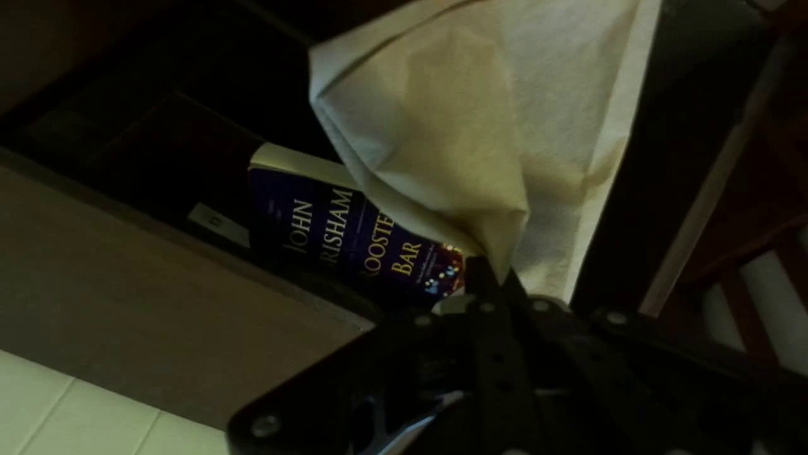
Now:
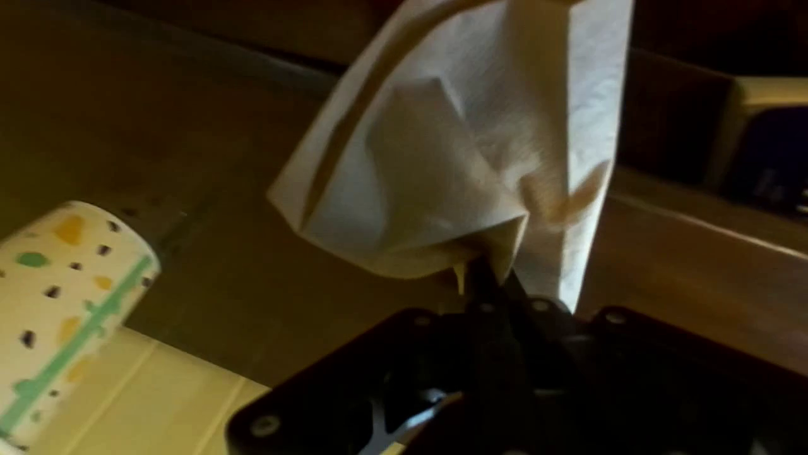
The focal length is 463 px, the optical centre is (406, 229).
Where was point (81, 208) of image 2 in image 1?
out of view
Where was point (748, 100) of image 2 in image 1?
[251, 160]
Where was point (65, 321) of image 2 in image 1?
out of view
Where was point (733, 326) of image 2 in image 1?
[185, 283]
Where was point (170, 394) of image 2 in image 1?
out of view
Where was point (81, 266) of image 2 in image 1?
out of view
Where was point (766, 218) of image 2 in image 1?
[174, 230]
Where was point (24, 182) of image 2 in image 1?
out of view
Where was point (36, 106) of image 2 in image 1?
out of view
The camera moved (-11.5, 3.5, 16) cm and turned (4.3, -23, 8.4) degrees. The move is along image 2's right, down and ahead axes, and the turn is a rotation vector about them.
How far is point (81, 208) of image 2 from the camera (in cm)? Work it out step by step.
Match in image 1: out of view, so can't triangulate
Depth ≈ 24.7 cm
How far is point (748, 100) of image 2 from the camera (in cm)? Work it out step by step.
Match in image 1: (251, 160)
Lens distortion: small
Without the rotation = (251, 160) rotated by (-4.3, 23, -8.4) degrees = (437, 207)
Shift in x = 437 - 748 = -311 px
Pixels from centre = 437 - 406 = 31 px
Depth = (focal length · move right - pixels from centre · move ahead) / shift = (463 · (-11.5) - 31 · 16) / (-311) = (-5324.5 - 496) / (-311) = -5820.5 / (-311) = 18.7 cm
